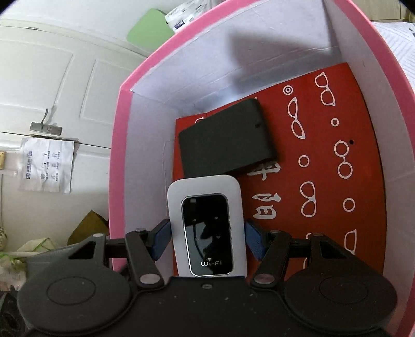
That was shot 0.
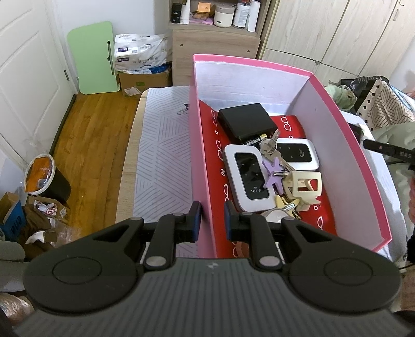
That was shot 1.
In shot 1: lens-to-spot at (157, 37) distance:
0.968 m.
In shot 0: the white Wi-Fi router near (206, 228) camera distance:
0.129 m.
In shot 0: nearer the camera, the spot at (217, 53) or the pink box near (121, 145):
The spot at (217, 53).
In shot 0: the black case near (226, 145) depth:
0.156 m.
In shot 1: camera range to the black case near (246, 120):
0.294 m.
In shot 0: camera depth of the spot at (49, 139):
0.778 m.
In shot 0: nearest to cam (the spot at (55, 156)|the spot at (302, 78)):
The spot at (302, 78).
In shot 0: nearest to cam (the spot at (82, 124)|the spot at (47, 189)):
The spot at (47, 189).
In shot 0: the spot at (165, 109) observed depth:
0.209 m.
